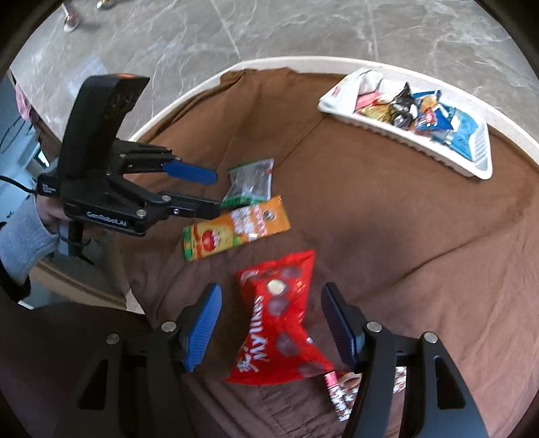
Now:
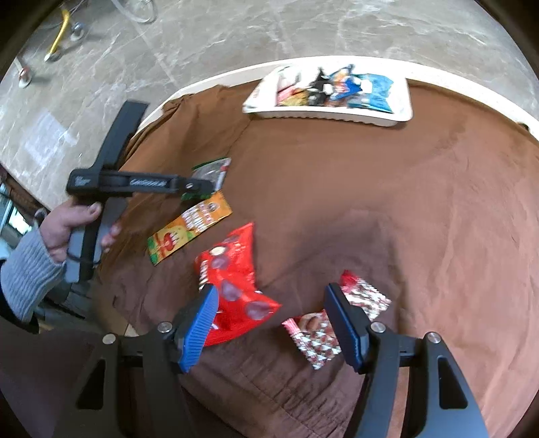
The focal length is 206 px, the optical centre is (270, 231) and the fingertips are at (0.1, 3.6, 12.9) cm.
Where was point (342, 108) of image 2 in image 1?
[425, 139]
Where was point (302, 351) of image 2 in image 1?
[334, 403]
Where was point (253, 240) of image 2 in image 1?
[313, 273]
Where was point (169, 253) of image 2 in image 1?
[207, 254]
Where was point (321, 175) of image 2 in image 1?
[396, 213]
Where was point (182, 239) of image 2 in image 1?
[225, 242]
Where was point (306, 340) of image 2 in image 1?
[340, 393]
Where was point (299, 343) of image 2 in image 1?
[333, 396]
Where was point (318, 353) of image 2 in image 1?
[347, 407]
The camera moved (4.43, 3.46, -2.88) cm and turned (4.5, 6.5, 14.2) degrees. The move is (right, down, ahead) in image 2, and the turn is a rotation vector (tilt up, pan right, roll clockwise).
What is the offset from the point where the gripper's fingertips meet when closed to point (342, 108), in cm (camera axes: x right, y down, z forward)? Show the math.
Same point in image 1: (425, 139)
Lens distortion: too large to triangulate
Depth ≈ 24.2 cm
Right of the camera ≈ 10.3 cm
Down from the camera ≈ -17.5 cm
Offset = (right, down, depth) - fingertips = (10.3, -17.5, 24.2) - (0.1, 3.6, 12.9) = (10.2, -21.1, 11.3) cm
Between the fingers? no
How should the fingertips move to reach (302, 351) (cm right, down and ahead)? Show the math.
Same point in image 1: (334, 403)
Lens distortion: too large to triangulate
Depth ≈ 13.9 cm
Right of the camera ≈ 2.5 cm
Down from the camera ≈ 9.3 cm
Offset = (right, down, depth) - fingertips = (2.5, 9.3, 13.9) - (0.1, 3.6, 12.9) = (2.4, 5.7, 1.0) cm
Between the fingers? no
